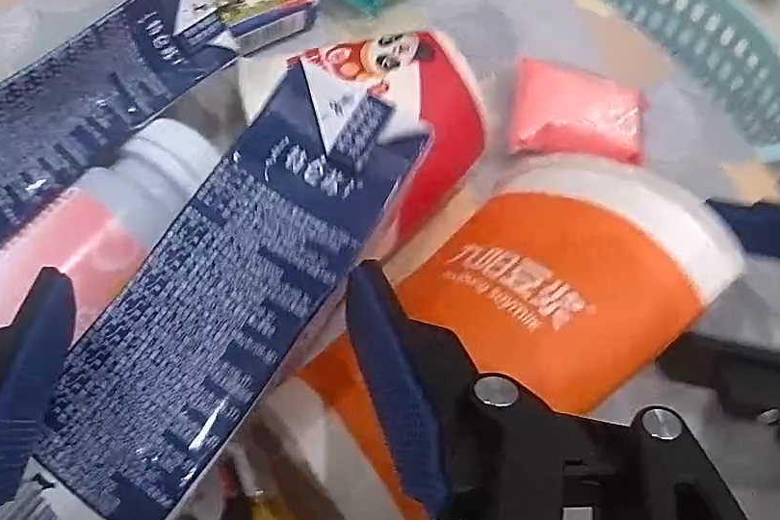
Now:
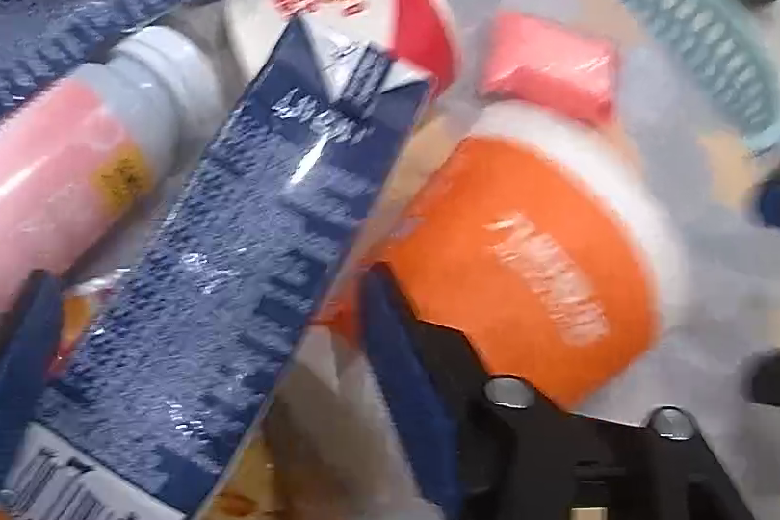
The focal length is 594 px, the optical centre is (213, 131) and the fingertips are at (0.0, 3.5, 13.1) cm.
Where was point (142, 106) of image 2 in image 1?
[155, 215]
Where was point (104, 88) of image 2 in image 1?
[113, 197]
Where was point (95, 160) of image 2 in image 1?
[110, 279]
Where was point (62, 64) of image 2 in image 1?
[66, 174]
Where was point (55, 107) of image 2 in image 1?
[63, 224]
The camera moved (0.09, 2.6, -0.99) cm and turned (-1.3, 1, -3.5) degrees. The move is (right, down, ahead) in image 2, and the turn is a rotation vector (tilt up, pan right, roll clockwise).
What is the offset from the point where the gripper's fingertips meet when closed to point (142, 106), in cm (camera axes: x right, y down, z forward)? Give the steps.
Same point in image 1: (155, 215)
Lens distortion: small
Without the rotation = (155, 215) rotated by (1.3, -1, 3.5) degrees = (140, 197)
Parallax in y = 197 - 106 = 91 px
Pixels from centre = 197 - 131 = 66 px
Depth = (focal length * move down - pixels from centre * move ahead) / parallax = (594 * 2.6 - 66 * (-0.99)) / 91 = (1544.4 - (-65.34)) / 91 = 1609.74 / 91 = 17.7 cm
Right of the camera = (x - centre x) * depth / focal length = (142 - 213) * 17.7 / 594 = -2.1 cm
Down from the camera = (y - centre y) * depth / focal length = (106 - 131) * 17.7 / 594 = -0.7 cm
Offset = (right, down, depth) - fingertips = (-2.1, -0.7, 17.7) - (0.0, 3.5, 13.1) = (-2.1, -4.2, 4.6) cm
Between the fingers? no
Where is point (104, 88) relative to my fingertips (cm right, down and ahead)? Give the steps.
Same point in image 1: (113, 197)
Lens distortion: small
Without the rotation = (113, 197) rotated by (1.3, -1, 3.5) degrees = (99, 177)
Parallax in y = 177 - 88 = 89 px
Pixels from centre = 177 - 131 = 46 px
Depth = (focal length * move down - pixels from centre * move ahead) / parallax = (594 * 2.6 - 46 * (-0.99)) / 89 = (1544.4 - (-45.54)) / 89 = 1589.94 / 89 = 17.9 cm
Right of the camera = (x - centre x) * depth / focal length = (104 - 213) * 17.9 / 594 = -3.3 cm
Down from the camera = (y - centre y) * depth / focal length = (88 - 131) * 17.9 / 594 = -1.3 cm
Offset = (right, down, depth) - fingertips = (-3.3, -1.3, 17.9) - (0.0, 3.5, 13.1) = (-3.3, -4.8, 4.8) cm
Between the fingers? no
